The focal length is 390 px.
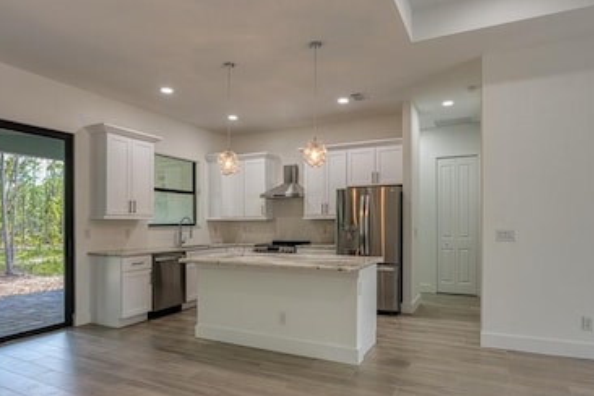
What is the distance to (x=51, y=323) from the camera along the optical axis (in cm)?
478

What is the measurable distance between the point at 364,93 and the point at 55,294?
4753 mm

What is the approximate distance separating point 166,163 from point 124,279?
7.72 ft

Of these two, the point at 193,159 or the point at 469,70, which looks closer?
the point at 469,70

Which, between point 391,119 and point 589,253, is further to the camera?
point 391,119

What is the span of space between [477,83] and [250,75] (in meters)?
2.84

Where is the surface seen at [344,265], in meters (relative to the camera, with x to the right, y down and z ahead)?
(0.44, 0.62, 3.63)

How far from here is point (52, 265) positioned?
4.86 meters

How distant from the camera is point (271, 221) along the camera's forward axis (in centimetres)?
727

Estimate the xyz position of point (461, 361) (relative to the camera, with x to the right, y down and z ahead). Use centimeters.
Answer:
(154, 152, 366)

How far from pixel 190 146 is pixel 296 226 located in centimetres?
236

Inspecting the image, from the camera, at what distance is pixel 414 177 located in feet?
18.9

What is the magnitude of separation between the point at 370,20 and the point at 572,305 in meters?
3.25

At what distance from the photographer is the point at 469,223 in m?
6.88

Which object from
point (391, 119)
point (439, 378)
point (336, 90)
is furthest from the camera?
point (391, 119)

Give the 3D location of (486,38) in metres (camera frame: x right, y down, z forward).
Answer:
(1.79, -1.51, 3.73)

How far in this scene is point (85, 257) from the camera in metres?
5.11

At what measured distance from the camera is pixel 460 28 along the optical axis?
142 inches

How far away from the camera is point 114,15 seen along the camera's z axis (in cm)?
330

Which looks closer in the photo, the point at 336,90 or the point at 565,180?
the point at 565,180

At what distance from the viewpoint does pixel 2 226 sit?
436cm

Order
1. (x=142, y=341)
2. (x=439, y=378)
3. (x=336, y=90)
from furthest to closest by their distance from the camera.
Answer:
(x=336, y=90), (x=142, y=341), (x=439, y=378)

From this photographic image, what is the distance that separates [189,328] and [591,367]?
416 cm
